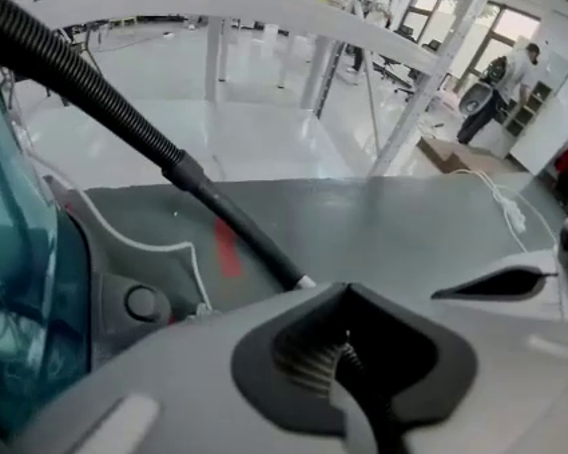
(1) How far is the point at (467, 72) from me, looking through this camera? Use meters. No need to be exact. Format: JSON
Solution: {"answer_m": 2.02}
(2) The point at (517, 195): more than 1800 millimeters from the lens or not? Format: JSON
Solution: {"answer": false}
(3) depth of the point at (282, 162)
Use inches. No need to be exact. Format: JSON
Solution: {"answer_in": 26}
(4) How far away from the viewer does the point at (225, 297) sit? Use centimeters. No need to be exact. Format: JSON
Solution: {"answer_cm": 32}
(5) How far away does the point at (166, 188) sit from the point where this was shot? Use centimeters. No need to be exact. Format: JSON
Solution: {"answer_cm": 40}
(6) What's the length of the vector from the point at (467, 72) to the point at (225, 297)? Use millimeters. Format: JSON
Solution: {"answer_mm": 4827}
